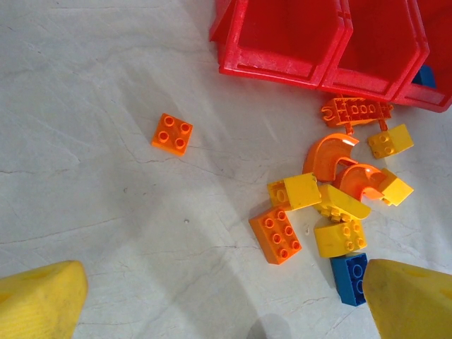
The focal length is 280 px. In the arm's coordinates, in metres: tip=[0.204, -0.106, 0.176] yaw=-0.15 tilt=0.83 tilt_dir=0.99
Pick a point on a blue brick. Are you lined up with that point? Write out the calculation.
Blue brick: at (349, 277)
Spot straight below the gripper: (145, 260)
Offset right in the image ≈ 0.203 m
Offset up in the image ≈ -0.021 m
Image right, in the arm's axes = (cos(yaw), sin(yaw)) = (cos(-0.15), sin(-0.15)) = (0.989, -0.149)
Image up, in the arm's axes = (-sin(yaw), cos(yaw)) = (0.149, 0.989)
Move = offset right × image right + offset up × image up = 0.203 × (0.989, -0.149) + (-0.021) × (0.149, 0.989) = (0.198, -0.051) m
Goal = tip + move = (0.204, -0.106) + (0.198, -0.051) = (0.402, -0.157) m
Distance to move = √(0.198² + (-0.051)²) = 0.204 m
Lined up (within 0.02 m)? 0.204 ≥ 0.02, so no
